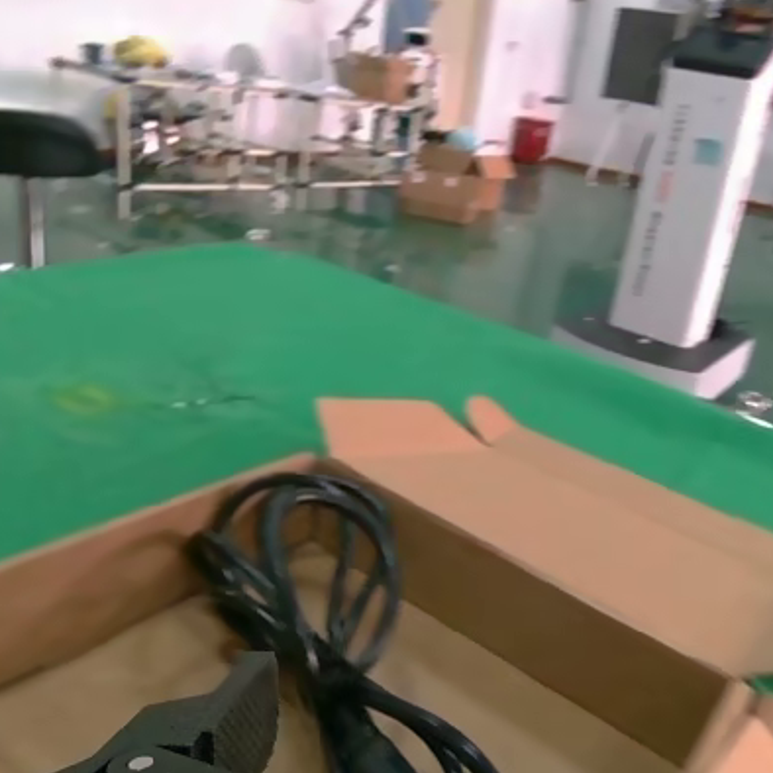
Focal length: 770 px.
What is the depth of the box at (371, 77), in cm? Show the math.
True span ≈ 48.8 cm
Opposite edges: (337, 75), (408, 81)
Span in pixels = sqrt((408 - 337)^2 + (81 - 75)^2) = 71 px
Depth = focal length * true span / span in pixels = 770 * 48.8 / 71 = 529.2 cm
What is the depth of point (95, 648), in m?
0.324
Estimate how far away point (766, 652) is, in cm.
33.5
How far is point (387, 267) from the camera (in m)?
4.011
